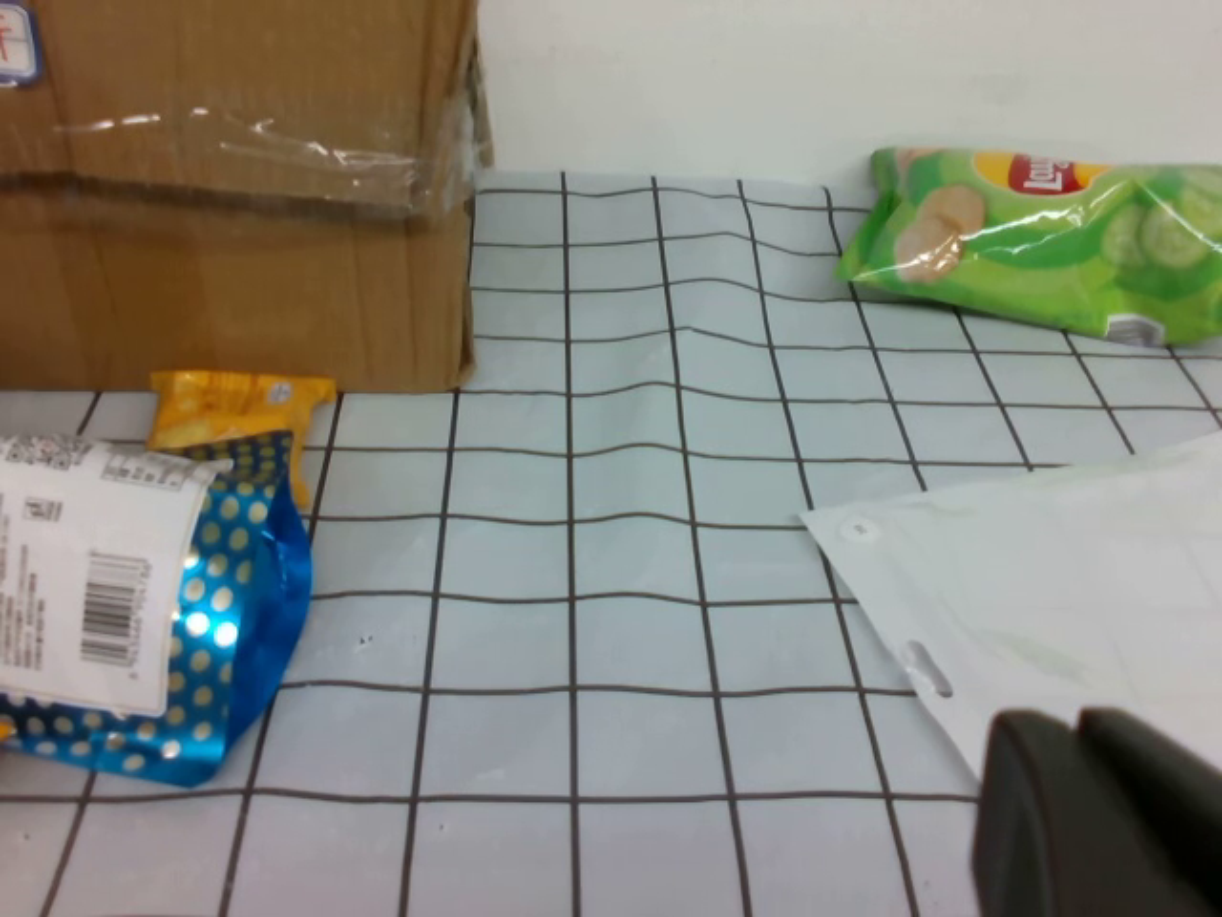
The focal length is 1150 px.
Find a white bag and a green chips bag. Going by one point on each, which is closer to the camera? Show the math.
White bag: at (1072, 575), depth ≈ 45.6 cm
Green chips bag: at (1039, 239), depth ≈ 55.4 cm
Compare the depths: 45.6 < 55.4
Closer to the camera: white bag
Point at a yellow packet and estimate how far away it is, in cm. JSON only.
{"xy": [239, 407], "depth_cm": 44.8}
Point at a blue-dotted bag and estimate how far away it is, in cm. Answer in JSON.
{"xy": [134, 610], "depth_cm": 33.9}
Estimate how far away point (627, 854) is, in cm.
34.9
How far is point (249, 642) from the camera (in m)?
0.35
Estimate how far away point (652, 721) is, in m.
0.39
